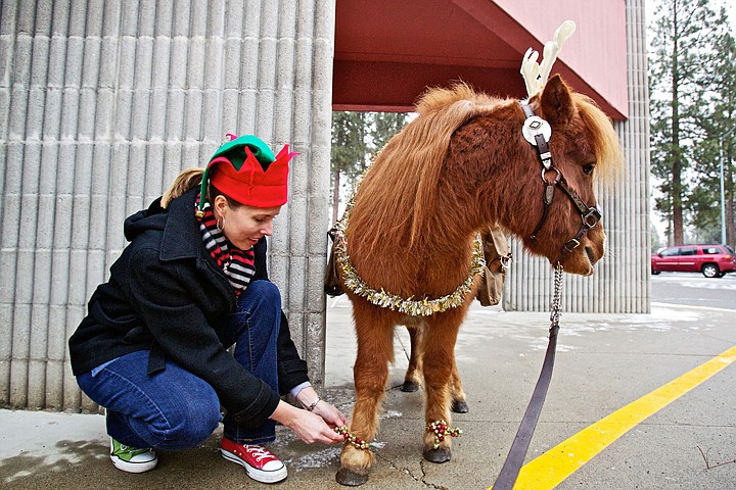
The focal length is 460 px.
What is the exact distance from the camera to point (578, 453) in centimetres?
226

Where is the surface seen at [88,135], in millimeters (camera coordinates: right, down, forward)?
(-1692, -665, 2801)

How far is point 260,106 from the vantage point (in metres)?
2.81

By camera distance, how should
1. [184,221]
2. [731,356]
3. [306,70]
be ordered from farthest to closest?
[731,356] → [306,70] → [184,221]

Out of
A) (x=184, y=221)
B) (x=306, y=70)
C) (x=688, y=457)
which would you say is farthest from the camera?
(x=306, y=70)

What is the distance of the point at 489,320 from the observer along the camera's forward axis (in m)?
7.00

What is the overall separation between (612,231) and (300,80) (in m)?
6.93

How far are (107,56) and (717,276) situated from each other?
2714 cm

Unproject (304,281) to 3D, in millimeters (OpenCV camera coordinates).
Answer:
(-382, 217, 2768)

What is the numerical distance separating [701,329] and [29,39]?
25.0 feet

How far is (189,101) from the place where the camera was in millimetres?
2826

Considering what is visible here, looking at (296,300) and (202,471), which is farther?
(296,300)

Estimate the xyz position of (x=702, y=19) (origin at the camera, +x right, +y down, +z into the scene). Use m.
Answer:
(19.41, -13.07, 26.83)

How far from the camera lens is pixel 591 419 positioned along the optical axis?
2758mm

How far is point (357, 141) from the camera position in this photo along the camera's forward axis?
2248 centimetres

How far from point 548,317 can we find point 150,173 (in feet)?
20.7

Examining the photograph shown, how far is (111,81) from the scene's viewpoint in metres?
2.83

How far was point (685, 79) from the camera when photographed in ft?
90.0

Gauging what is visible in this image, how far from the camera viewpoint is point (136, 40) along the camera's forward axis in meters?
2.86

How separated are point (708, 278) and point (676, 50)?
1428 centimetres

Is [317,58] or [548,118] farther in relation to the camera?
[317,58]

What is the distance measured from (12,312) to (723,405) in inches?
175

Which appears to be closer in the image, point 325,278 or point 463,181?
point 463,181
